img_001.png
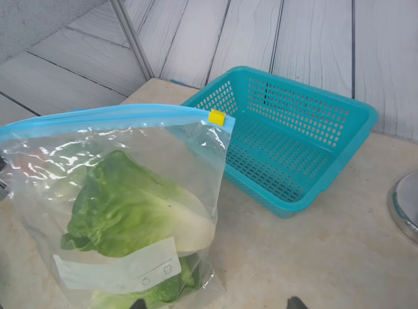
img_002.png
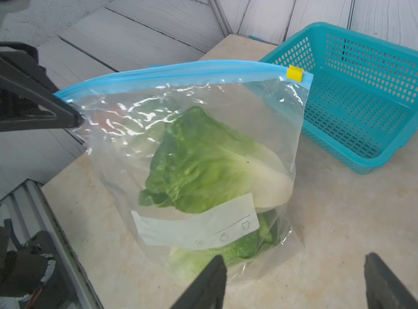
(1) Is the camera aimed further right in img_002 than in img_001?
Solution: no
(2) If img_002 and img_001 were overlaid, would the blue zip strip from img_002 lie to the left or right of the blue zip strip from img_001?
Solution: right
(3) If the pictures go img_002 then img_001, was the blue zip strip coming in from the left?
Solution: no
